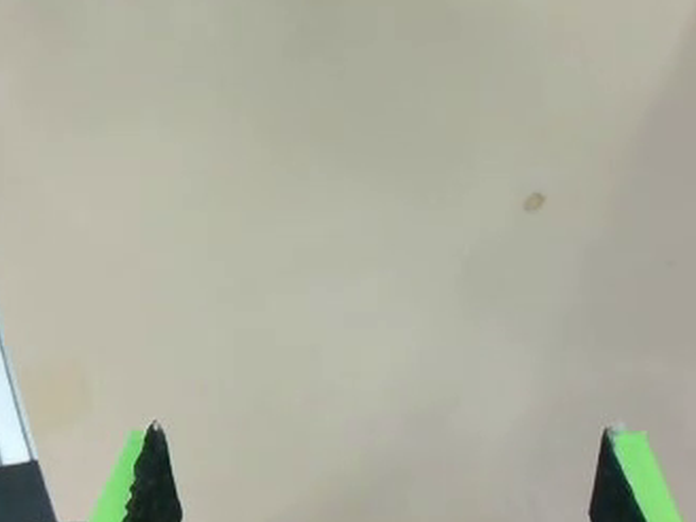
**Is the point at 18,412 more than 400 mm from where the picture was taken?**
yep

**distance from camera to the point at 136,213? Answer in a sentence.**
The depth at the point at 136,213 is 506 mm.

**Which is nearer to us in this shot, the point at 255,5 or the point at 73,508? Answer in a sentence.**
Of the point at 255,5 and the point at 73,508, the one in front from the camera's view is the point at 73,508.

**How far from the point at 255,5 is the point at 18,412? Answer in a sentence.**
The distance from the point at 18,412 to the point at 255,5 is 393 mm.

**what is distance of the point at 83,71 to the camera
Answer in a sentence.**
The picture puts the point at 83,71 at a depth of 550 mm.

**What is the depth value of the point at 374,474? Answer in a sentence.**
From where the picture was taken, the point at 374,474 is about 440 mm away.

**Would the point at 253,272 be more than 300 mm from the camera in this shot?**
yep

